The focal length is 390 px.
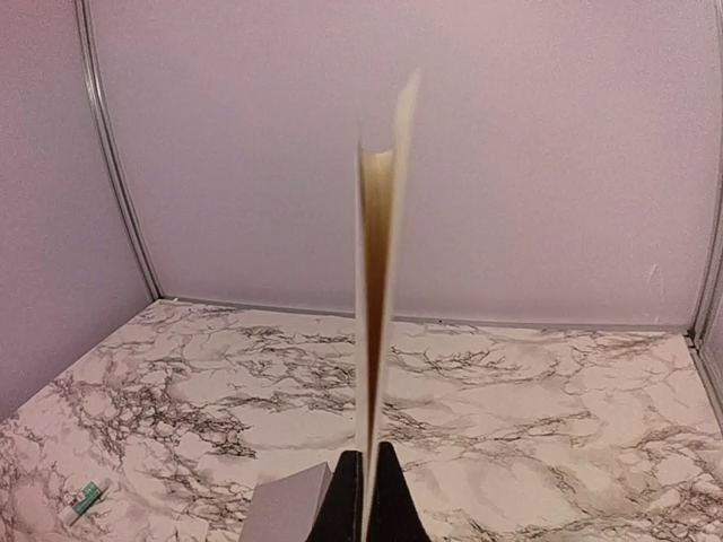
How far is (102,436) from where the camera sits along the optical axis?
0.471 metres

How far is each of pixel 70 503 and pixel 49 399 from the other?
323 mm

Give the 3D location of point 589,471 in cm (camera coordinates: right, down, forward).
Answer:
(24.5, 21.0, 31.3)

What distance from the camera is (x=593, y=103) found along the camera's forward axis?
423 millimetres

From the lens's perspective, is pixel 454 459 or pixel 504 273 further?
pixel 504 273

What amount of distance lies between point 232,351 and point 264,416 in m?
0.191

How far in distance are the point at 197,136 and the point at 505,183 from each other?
0.575 metres

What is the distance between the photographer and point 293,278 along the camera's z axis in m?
0.752

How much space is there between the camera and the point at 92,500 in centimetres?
35.3

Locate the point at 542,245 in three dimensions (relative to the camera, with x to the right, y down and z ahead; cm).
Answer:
(28.7, -3.4, 53.7)

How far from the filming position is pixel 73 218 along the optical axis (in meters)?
0.739

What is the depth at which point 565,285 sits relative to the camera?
1.792 ft

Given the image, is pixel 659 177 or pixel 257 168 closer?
pixel 659 177

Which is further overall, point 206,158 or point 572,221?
point 206,158

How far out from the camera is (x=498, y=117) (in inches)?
19.23

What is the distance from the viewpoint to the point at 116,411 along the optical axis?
1.717 ft

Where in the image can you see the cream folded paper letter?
(379, 260)

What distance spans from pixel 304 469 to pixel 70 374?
578mm
